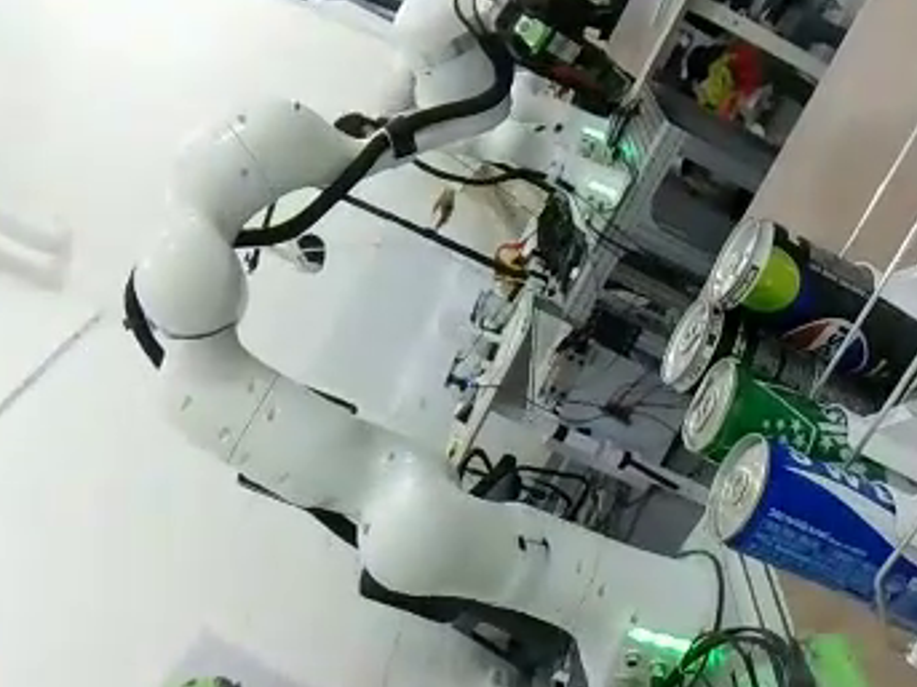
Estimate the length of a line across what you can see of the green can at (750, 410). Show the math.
Physical size: about 8.2 cm
Edge pixels: (688, 410), (843, 410)
Size in pixels = 843 - 688 = 155 px
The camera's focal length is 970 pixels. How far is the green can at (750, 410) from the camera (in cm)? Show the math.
Depth = focal length * physical size / size in pixels = 970 * 8.2 / 155 = 51.3 cm
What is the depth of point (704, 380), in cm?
51.2
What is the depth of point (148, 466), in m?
3.42
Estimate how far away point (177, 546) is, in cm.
319.4
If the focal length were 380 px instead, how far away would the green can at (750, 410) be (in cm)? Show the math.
Depth = focal length * physical size / size in pixels = 380 * 8.2 / 155 = 20.1 cm
